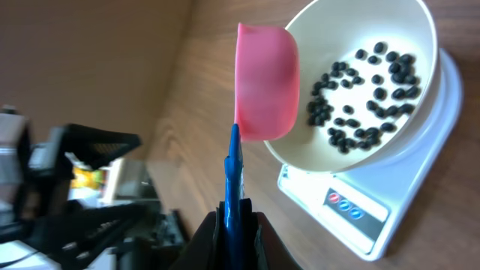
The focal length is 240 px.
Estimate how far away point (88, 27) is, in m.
0.738
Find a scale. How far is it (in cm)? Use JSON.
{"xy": [357, 199], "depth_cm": 25.0}
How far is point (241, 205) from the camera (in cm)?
8.4
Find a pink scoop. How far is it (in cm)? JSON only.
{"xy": [267, 79], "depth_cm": 12.9}
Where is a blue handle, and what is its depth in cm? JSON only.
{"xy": [234, 160], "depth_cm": 9.1}
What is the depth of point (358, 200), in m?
0.248
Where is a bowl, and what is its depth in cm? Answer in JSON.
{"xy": [339, 26], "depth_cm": 25.0}
